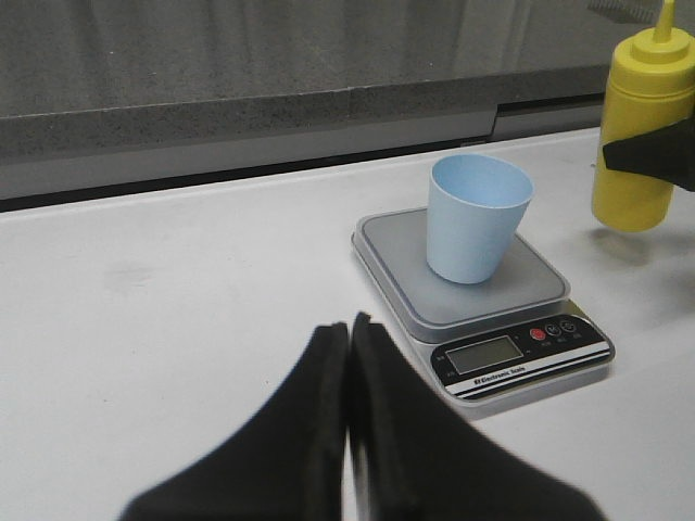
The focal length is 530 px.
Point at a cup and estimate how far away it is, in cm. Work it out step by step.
Pixel: (481, 194)
Opposite edges: (437, 273), (494, 157)
Apparent size = sqrt((494 - 437)^2 + (273 - 157)^2) = 129 px
Physical size ≈ 10.1 cm
Depth = focal length * physical size / apparent size = 530 * 10.1 / 129 = 41.5 cm
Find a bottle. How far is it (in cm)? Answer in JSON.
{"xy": [649, 89], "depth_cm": 38.9}
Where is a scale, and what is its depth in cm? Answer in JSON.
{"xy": [505, 337], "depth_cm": 40.1}
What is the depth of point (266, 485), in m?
0.061
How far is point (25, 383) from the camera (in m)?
0.366
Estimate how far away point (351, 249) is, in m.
0.508
